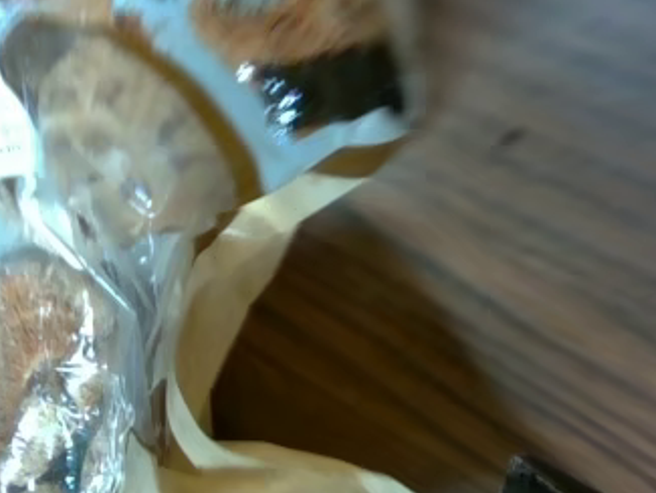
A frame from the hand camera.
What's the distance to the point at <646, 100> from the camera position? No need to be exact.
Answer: 13 cm
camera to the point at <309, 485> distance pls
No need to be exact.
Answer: 14 cm
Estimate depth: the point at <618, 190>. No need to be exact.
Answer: 14 cm
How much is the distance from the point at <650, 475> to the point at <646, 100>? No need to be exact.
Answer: 8 cm
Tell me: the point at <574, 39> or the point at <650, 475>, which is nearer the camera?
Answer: The point at <574, 39>
